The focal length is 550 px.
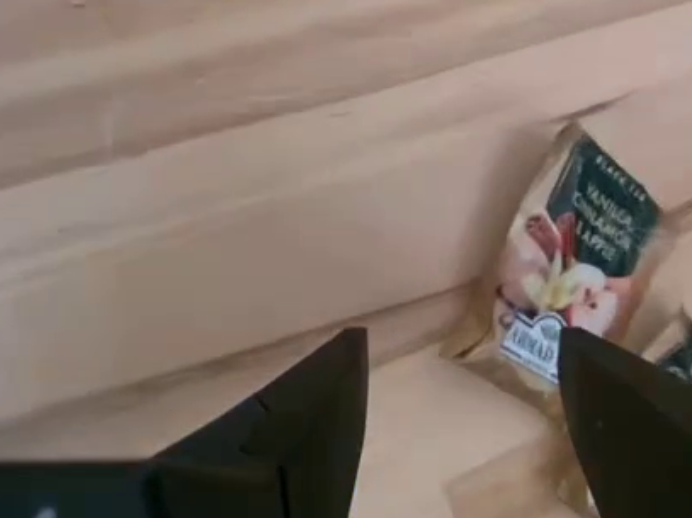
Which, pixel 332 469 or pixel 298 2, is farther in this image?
pixel 298 2

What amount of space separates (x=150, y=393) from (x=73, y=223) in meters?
0.043

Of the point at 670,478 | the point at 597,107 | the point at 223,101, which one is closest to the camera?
the point at 670,478

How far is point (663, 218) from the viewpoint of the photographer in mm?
162

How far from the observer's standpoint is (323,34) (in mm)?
136

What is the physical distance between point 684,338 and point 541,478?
66mm

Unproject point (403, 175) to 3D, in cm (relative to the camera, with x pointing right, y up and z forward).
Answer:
(1.6, 2.2, 14.5)

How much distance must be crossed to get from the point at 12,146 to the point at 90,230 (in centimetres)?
2.3

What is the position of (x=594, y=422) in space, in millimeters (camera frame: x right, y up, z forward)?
(40, -26, 84)

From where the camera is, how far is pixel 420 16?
0.461 feet

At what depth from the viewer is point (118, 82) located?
0.129 metres

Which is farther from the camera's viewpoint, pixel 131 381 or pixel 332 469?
pixel 131 381

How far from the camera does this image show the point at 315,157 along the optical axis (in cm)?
14.0

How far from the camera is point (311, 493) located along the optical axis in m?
0.070

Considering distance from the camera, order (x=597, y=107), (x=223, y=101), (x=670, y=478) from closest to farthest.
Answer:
1. (x=670, y=478)
2. (x=223, y=101)
3. (x=597, y=107)

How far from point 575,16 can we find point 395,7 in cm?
5.4

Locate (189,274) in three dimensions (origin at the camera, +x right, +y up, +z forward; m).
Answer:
(-0.037, -0.004, 0.137)

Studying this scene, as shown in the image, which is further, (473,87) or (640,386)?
(473,87)

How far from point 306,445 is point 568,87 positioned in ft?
0.431

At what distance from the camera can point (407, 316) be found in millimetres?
151

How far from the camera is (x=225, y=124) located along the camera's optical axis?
13.4 centimetres

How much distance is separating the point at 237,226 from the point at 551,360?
0.093 meters

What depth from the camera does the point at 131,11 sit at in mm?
127
